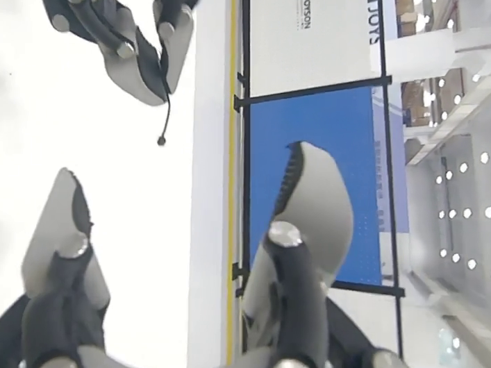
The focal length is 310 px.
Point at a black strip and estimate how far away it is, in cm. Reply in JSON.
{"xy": [379, 81], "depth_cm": 152.9}
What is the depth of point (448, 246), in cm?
499.5
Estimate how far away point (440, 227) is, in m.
5.033
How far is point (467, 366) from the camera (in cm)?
413.6
